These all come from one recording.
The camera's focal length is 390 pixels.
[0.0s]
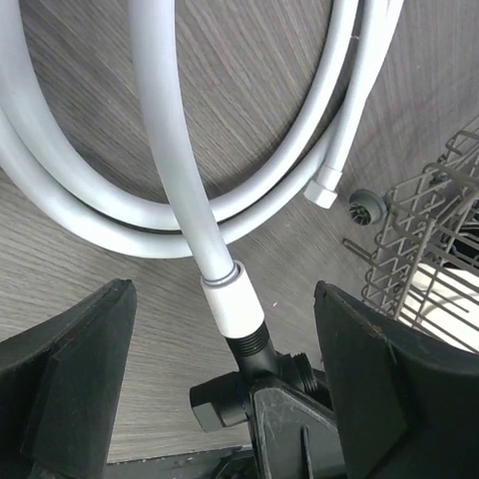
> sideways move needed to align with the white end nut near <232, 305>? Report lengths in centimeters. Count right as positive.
0.3
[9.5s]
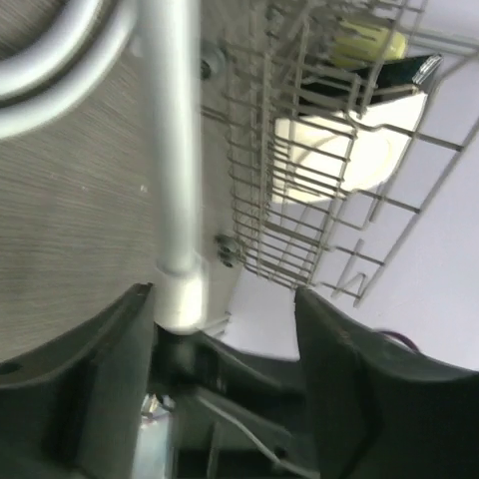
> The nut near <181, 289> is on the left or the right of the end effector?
left
